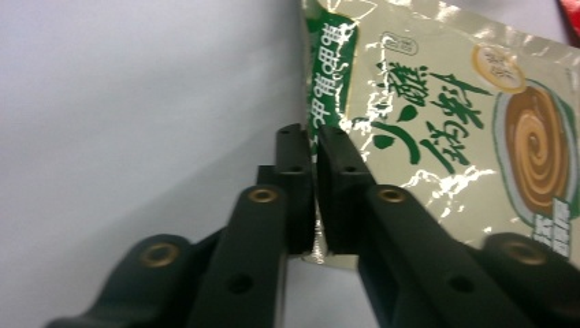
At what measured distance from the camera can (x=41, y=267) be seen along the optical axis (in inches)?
3.11

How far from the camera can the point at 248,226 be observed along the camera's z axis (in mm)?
65

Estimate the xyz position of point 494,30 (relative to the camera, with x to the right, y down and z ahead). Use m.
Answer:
(0.095, -0.062, 0.136)

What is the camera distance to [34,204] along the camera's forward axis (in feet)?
0.267

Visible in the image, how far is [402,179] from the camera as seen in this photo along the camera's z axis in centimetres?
9.9

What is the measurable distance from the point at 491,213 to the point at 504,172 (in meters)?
0.016

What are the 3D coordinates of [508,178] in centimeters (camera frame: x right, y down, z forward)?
(7.9, 0.5, 10.7)

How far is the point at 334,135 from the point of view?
3.71 inches

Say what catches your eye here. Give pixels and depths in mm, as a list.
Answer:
- green packet [438,130]: 105 mm

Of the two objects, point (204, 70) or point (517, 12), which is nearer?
point (204, 70)

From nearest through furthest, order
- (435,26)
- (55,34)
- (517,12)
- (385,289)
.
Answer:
(385,289) < (55,34) < (435,26) < (517,12)

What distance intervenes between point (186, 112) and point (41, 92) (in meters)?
0.041

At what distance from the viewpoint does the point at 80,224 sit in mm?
84

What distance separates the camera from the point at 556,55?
143 mm

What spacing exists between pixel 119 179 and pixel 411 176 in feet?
0.304

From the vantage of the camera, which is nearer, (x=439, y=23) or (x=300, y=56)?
(x=300, y=56)

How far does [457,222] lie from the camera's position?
10.0 centimetres

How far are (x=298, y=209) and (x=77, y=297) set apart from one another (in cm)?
6.5
